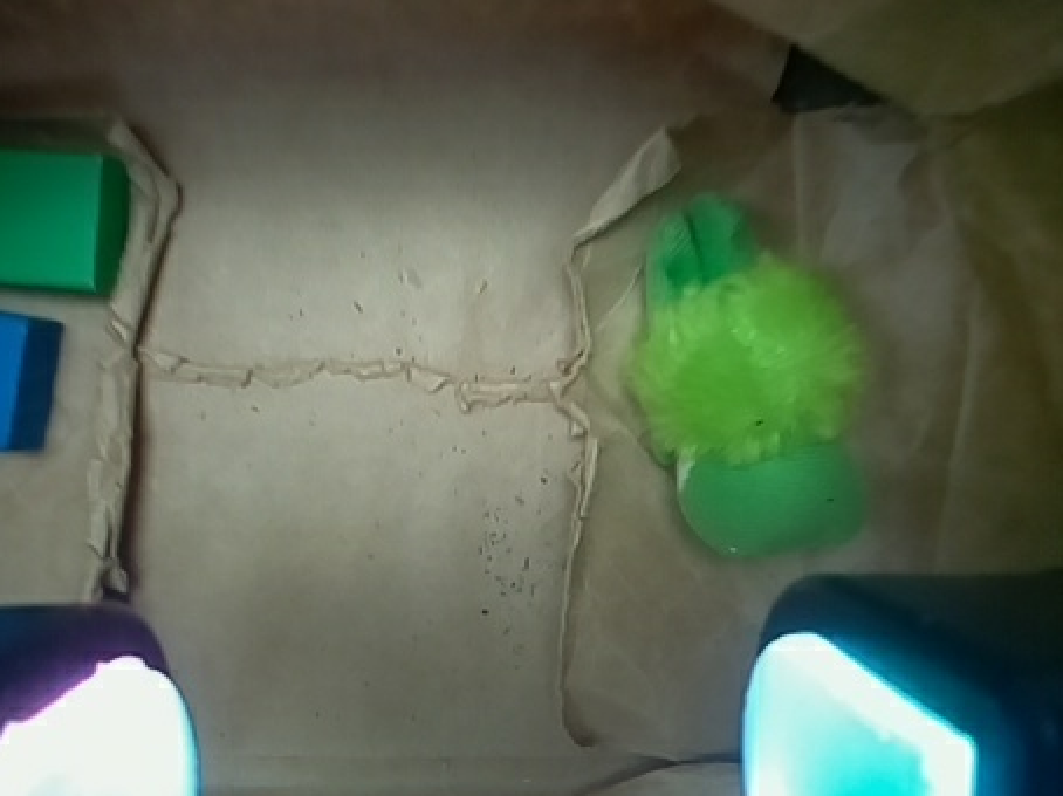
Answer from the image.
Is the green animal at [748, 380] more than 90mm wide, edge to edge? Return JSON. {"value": false}
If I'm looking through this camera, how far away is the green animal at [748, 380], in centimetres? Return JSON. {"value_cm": 15}
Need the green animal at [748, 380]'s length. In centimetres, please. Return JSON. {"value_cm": 8}
